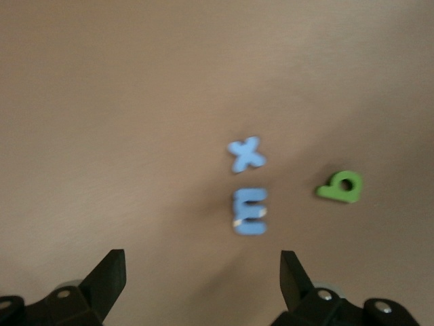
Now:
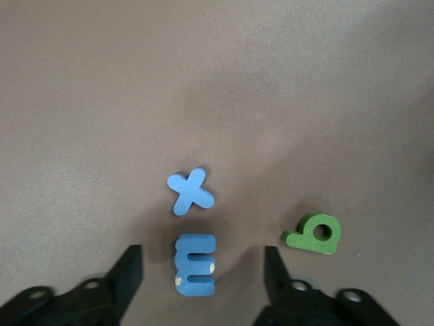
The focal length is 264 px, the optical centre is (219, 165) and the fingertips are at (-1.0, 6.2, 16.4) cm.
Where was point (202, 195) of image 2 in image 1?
[255, 156]
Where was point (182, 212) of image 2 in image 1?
[238, 170]
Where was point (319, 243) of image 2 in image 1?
[344, 193]
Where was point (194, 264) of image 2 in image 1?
[249, 209]
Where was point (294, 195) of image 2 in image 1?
[324, 158]
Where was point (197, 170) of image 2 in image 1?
[252, 138]
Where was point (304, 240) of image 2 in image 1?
[332, 191]
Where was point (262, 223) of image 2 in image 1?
[299, 179]
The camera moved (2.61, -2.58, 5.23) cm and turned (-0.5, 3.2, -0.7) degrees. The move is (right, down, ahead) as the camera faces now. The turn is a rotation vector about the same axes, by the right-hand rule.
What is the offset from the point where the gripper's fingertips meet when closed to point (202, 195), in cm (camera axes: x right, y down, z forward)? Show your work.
Match in image 1: (255, 156)
Lens distortion: small
Corrected for the turn = (255, 156) rotated by (0.5, -3.2, 0.7) degrees = (240, 154)
Disparity in y = 154 − 195 = -41 px
Pixels from centre = 154 − 165 = -11 px
Depth = (focal length × move down − pixels from centre × move ahead) / disparity = (264 × (-2.58) − (-11) × 5.23) / (-41) = (-681.12 − (-57.53)) / (-41) = -623.59 / (-41) = 15.2 cm
Right of the camera = (x − centre x) × depth / focal length = (202 − 219) × 15.2 / 264 = -1.0 cm
Down from the camera = (y − centre y) × depth / focal length = (195 − 165) × 15.2 / 264 = 1.7 cm
From the fingertips = (right, down, depth) − fingertips = (-1.0, 1.7, 15.2) − (-1.0, 6.2, 16.4) = (0.0, -4.5, -1.2) cm
Between the fingers? no
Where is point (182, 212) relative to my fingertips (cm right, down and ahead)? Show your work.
Match in image 1: (238, 170)
Lens distortion: small
Corrected for the turn = (238, 170) rotated by (0.5, -3.2, 0.7) degrees = (223, 168)
Disparity in y = 168 − 212 = -44 px
Pixels from centre = 168 − 165 = 3 px
Depth = (focal length × move down − pixels from centre × move ahead) / disparity = (264 × (-2.58) − 3 × 5.23) / (-44) = (-681.12 − 15.69) / (-44) = -696.81 / (-44) = 15.8 cm
Right of the camera = (x − centre x) × depth / focal length = (182 − 219) × 15.8 / 264 = -2.2 cm
Down from the camera = (y − centre y) × depth / focal length = (212 − 165) × 15.8 / 264 = 2.8 cm
From the fingertips = (right, down, depth) − fingertips = (-2.2, 2.8, 15.8) − (-1.0, 6.2, 16.4) = (-1.2, -3.4, -0.6) cm
Between the fingers? no
